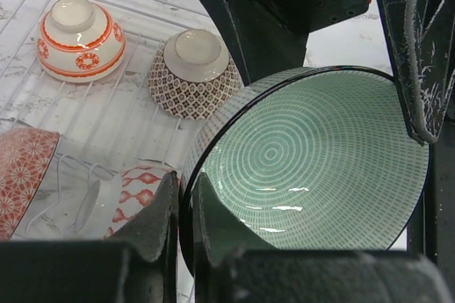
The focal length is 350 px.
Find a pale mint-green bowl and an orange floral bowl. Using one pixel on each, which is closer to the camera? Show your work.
Pale mint-green bowl: at (318, 166), depth ≈ 17.6 cm
Orange floral bowl: at (79, 41), depth ≈ 39.3 cm
Depths: 17.6 < 39.3
Closer: pale mint-green bowl
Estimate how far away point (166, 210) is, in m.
0.10
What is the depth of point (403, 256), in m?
0.03
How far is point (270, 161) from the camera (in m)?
0.17
